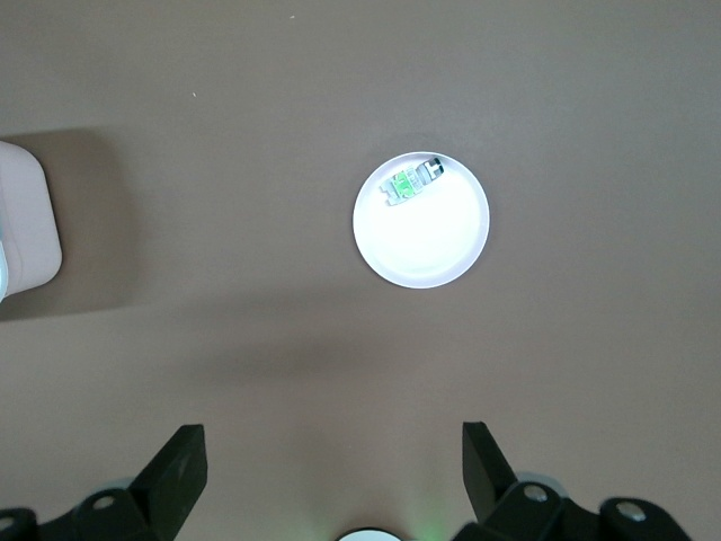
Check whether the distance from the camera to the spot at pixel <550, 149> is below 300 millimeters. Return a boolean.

false

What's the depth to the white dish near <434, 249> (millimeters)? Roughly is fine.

609 millimeters

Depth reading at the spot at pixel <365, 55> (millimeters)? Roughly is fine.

574 millimeters

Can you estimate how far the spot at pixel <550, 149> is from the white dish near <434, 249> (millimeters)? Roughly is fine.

206 millimeters

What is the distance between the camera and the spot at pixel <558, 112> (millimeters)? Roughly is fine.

579 millimeters

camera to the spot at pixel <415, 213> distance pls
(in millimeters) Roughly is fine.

604 millimeters

